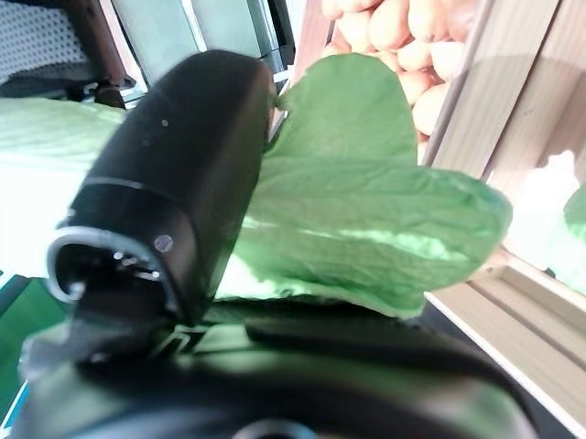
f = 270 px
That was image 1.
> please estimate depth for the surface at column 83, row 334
Approximately 2.0 inches.
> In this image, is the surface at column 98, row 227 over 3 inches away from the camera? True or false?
False.
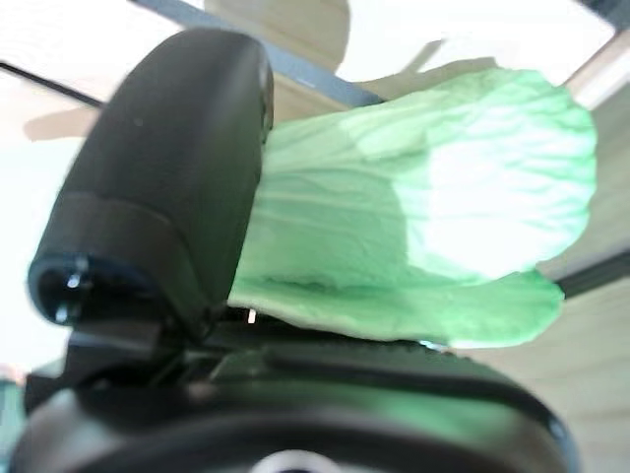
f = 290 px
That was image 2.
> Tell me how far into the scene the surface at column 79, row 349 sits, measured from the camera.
Approximately 1.9 inches.
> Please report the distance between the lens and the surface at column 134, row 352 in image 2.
Approximately 1.9 inches.
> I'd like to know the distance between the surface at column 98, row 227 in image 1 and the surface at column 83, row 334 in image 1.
Approximately 0.8 inches.
